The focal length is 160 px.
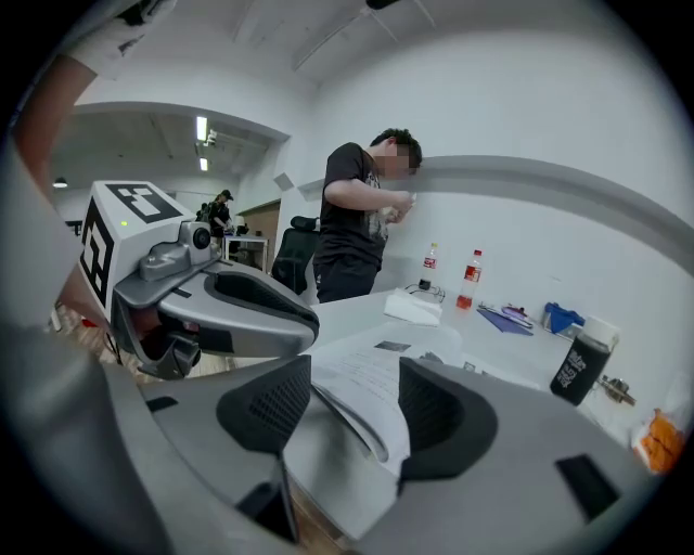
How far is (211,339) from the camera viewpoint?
0.08 meters

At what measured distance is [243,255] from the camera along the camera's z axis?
3.08 m

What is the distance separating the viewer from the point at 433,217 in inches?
35.07

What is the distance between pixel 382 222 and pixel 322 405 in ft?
2.32

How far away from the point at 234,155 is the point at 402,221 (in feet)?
17.16

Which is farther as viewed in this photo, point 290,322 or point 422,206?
point 422,206

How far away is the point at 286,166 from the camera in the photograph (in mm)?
1592

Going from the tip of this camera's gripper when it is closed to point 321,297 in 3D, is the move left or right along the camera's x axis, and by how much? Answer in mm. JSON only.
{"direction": "left", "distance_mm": 110}

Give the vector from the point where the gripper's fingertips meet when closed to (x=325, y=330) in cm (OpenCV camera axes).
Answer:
(-3.6, 4.7, 20.7)

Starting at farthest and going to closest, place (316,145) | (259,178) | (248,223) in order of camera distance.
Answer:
1. (248,223)
2. (259,178)
3. (316,145)

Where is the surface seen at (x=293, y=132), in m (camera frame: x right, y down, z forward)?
(-0.650, -1.761, 1.514)

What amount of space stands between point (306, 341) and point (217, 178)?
6.87m

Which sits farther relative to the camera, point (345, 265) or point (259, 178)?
point (259, 178)

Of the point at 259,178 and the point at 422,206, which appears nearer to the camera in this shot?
the point at 422,206

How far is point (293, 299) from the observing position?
0.452 feet

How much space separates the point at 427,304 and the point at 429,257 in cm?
40.6

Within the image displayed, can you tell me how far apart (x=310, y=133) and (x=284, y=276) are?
1.70 metres

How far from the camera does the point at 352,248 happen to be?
648 millimetres

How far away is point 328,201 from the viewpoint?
1.958 ft

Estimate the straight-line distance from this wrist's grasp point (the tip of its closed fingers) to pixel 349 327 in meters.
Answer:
0.23

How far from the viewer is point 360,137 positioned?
1.04 metres

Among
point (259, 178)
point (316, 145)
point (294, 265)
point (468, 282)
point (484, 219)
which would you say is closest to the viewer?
point (468, 282)

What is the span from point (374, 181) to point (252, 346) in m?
0.79

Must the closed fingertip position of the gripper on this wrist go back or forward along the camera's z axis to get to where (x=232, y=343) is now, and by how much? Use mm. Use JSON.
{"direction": "back", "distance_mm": 23}

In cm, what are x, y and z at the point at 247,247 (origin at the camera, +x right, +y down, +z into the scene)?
(-207.7, -66.7, 306.7)

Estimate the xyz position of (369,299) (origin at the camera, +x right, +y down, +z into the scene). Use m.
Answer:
(0.070, 0.066, 0.527)

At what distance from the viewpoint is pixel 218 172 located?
409.3 cm
